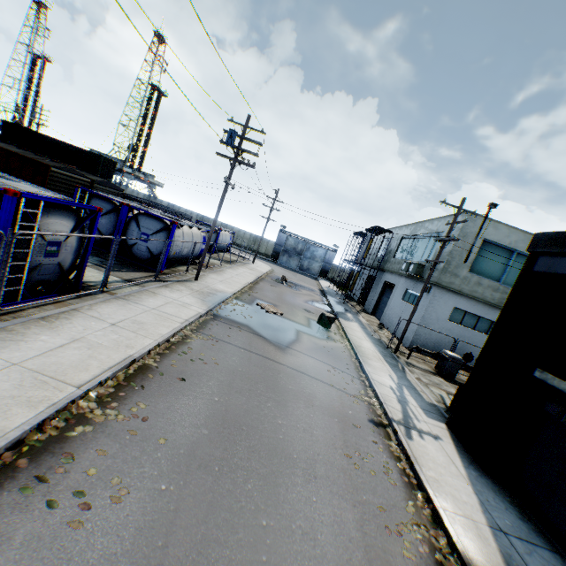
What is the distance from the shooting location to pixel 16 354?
5.86 m

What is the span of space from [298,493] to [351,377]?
23.0 feet

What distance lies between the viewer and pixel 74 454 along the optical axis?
449cm

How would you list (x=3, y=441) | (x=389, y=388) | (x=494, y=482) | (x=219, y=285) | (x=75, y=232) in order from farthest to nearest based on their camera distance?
1. (x=219, y=285)
2. (x=389, y=388)
3. (x=75, y=232)
4. (x=494, y=482)
5. (x=3, y=441)

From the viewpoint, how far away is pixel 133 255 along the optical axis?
1623cm

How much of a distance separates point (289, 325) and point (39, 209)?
1164cm

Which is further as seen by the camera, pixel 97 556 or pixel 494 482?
pixel 494 482

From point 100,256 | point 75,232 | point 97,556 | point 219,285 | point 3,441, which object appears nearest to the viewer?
point 97,556

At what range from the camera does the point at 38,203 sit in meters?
7.42

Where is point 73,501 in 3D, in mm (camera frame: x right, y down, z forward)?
(-2848, 2980, 3854)

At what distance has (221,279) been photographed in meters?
20.5

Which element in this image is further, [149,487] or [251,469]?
[251,469]

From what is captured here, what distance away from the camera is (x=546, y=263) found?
6746 millimetres

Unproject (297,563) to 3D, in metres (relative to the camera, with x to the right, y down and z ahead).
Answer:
(0.21, 4.08, 4.11)

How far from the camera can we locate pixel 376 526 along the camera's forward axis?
5199 millimetres

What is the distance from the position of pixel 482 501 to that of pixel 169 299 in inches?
475

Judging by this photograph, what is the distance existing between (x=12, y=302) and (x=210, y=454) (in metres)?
6.71

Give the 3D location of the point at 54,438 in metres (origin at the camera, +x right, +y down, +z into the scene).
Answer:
(-3.74, 2.54, 4.62)

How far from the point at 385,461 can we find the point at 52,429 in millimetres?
7160

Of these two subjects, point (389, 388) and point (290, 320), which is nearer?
point (389, 388)

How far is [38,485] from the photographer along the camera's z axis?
3.88 m

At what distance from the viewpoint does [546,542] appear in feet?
20.0

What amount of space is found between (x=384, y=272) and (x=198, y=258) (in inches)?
775
